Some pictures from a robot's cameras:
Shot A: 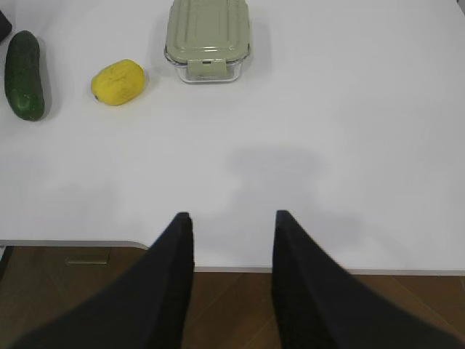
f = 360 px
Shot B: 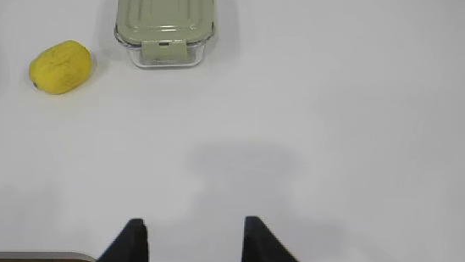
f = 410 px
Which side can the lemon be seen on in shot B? left
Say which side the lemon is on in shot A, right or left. left
